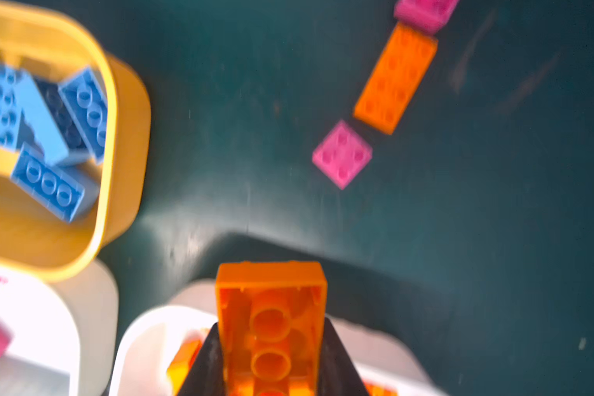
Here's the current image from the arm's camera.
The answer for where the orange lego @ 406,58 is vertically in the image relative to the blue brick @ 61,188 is up.
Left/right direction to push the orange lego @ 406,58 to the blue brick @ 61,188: left.
